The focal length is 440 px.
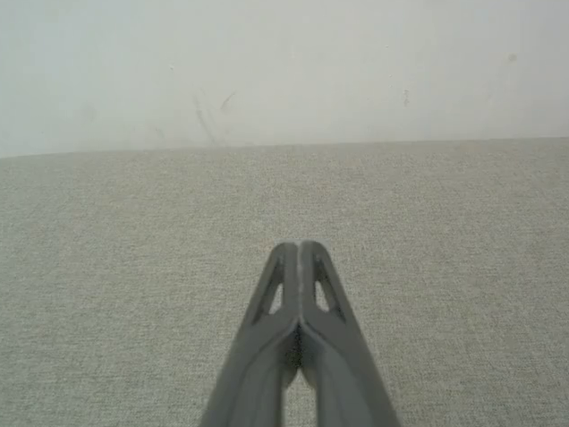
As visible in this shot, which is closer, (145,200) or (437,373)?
(437,373)

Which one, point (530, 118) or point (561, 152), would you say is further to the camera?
point (530, 118)

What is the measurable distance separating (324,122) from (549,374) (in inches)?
16.92

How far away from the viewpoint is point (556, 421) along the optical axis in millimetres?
186

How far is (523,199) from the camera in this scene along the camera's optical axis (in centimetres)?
31.8

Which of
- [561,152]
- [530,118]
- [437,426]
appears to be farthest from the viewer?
[530,118]

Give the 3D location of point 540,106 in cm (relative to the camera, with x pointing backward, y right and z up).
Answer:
(-54.9, 33.2, 13.8)

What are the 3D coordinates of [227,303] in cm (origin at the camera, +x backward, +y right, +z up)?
(-25.3, -3.2, -5.0)

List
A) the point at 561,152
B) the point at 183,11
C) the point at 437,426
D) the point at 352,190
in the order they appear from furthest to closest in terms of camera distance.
the point at 183,11
the point at 561,152
the point at 352,190
the point at 437,426

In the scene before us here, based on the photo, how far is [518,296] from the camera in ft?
0.782

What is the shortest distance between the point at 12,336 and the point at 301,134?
16.29 inches

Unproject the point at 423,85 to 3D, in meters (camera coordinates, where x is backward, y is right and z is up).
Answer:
(-0.540, 0.173, 0.160)

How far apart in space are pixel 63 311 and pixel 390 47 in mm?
436

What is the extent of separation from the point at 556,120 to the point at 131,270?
0.554 m

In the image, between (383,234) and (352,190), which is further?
(352,190)

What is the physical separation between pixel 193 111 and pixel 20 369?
0.403 m

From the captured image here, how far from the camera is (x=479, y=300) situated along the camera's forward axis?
0.782 feet

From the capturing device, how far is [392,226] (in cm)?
29.7

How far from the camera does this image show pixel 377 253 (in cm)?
27.6

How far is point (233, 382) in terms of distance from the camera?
0.230ft

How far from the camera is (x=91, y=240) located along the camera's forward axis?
316mm

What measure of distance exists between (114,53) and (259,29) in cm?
17.9

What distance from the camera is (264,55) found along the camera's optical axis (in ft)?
1.730
